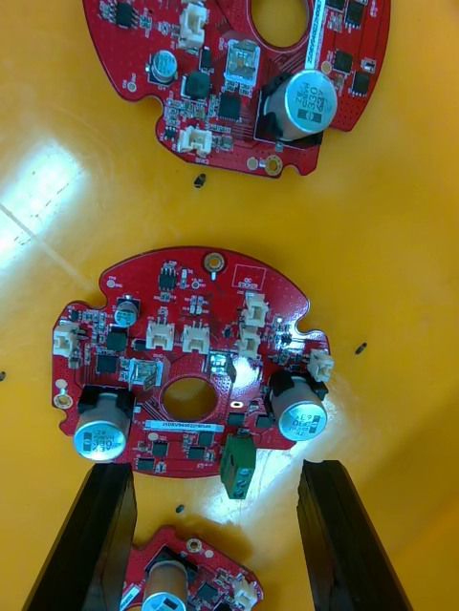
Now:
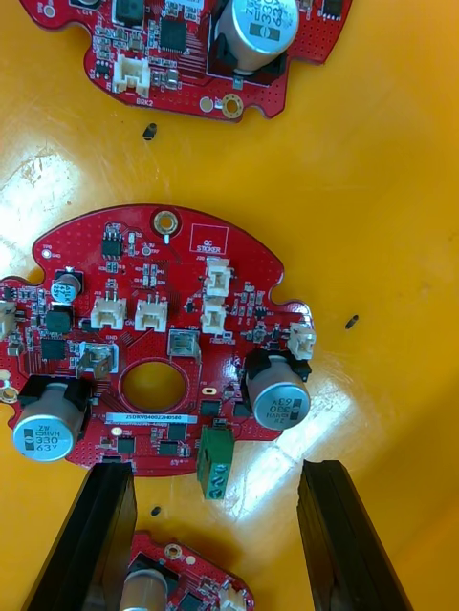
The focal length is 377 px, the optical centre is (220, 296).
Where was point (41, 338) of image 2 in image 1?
[97, 354]
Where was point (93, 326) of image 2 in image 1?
[147, 346]
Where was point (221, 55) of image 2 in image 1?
[270, 128]
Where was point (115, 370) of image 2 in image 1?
[158, 384]
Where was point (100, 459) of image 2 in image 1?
[135, 461]
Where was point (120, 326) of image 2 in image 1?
[170, 348]
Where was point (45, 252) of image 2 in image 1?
[109, 282]
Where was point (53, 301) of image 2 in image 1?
[112, 323]
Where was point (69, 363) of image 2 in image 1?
[119, 376]
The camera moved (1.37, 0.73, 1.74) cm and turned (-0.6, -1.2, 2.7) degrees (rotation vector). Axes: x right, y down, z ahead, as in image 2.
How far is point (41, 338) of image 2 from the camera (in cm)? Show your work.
Same point in image 1: (97, 354)
Lens distortion: small
With the camera's turn undone = (97, 354) rotated by (0.6, 1.2, -2.7) degrees = (109, 355)
Disparity in x = 109 - 41 = 68 px
Pixels from centre = 109 - 220 = -111 px
Depth = (focal length * move right - pixels from centre * move ahead) / disparity = (377 * 1.37 - (-111) * 1.74) / 68 = (516.49 - (-193.14)) / 68 = 709.63 / 68 = 10.4 cm
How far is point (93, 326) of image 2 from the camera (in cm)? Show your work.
Same point in image 1: (147, 346)
Lens distortion: small
With the camera's turn undone = (147, 346) rotated by (0.6, 1.2, -2.7) degrees = (158, 345)
Disparity in x = 158 - 93 = 65 px
Pixels from centre = 158 - 220 = -62 px
Depth = (focal length * move right - pixels from centre * move ahead) / disparity = (377 * 1.37 - (-62) * 1.74) / 65 = (516.49 - (-107.88)) / 65 = 624.37 / 65 = 9.6 cm
